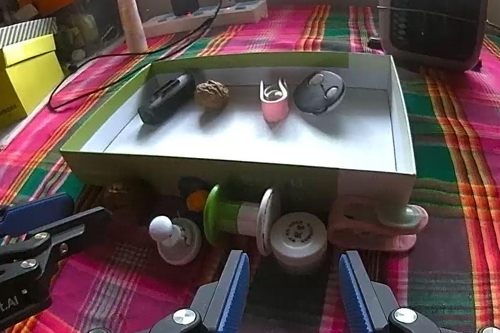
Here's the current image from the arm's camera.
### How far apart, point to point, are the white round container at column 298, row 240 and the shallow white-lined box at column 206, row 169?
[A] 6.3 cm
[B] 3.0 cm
[A]

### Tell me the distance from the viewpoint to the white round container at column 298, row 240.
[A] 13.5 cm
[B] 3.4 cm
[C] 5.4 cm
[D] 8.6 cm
[A]

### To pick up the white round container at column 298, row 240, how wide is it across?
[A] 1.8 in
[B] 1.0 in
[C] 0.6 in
[B]

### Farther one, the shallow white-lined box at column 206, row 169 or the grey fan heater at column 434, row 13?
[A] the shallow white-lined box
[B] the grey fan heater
[B]

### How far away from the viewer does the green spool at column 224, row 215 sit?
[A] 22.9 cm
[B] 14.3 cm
[B]

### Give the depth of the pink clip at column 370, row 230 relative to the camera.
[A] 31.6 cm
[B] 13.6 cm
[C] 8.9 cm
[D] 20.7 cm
[B]

